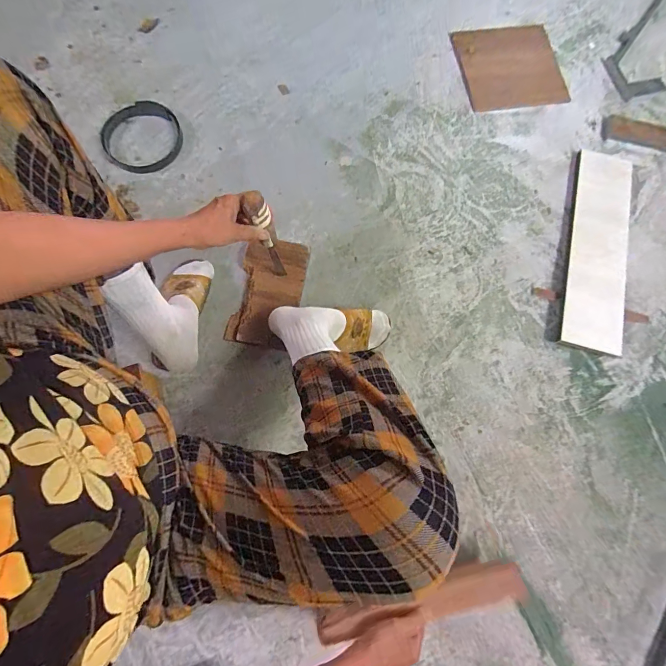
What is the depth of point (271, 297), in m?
0.70
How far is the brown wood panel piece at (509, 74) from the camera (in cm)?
86.0
